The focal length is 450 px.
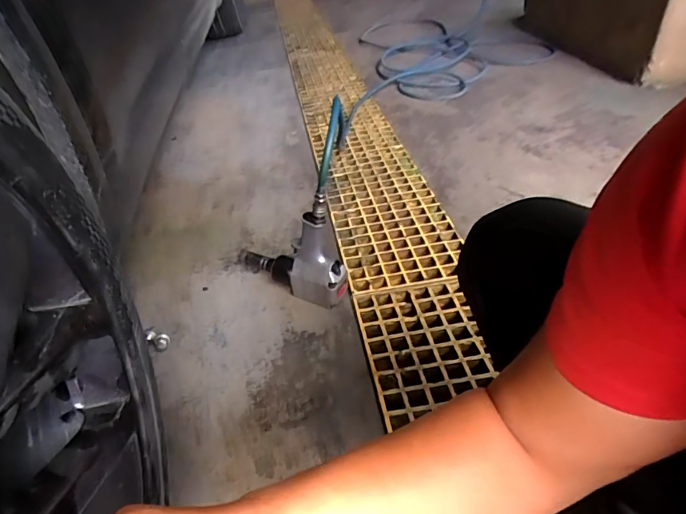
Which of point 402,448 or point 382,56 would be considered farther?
point 382,56

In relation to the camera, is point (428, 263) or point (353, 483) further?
point (428, 263)

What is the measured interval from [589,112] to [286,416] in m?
1.385

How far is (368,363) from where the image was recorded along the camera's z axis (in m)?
0.812

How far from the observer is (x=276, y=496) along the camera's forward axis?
0.963ft

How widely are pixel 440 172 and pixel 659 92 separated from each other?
2.861ft

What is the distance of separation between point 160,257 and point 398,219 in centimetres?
60.1

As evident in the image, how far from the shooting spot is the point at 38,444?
1.376 feet

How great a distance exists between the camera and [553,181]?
4.077 feet

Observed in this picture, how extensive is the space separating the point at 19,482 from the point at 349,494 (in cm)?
33.7

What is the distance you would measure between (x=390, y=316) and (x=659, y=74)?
4.557 feet

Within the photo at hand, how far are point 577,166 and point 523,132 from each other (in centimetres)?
25.8

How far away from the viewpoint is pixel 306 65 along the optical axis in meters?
2.275

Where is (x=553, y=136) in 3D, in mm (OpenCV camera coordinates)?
(635, -367, 1435)

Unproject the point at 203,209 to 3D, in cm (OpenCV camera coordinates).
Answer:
(-40.2, -13.6, 126.0)

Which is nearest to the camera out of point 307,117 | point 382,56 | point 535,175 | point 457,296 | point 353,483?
point 353,483

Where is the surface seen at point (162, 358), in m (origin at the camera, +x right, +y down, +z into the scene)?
(-0.348, 0.196, 0.838)

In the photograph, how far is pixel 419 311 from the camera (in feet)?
2.999

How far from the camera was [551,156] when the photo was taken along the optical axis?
134.4 cm

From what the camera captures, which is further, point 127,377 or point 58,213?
point 127,377

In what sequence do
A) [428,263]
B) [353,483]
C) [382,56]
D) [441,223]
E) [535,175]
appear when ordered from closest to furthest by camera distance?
[353,483] < [428,263] < [441,223] < [535,175] < [382,56]

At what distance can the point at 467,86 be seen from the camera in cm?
186.3

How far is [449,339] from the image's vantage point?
2.774 feet
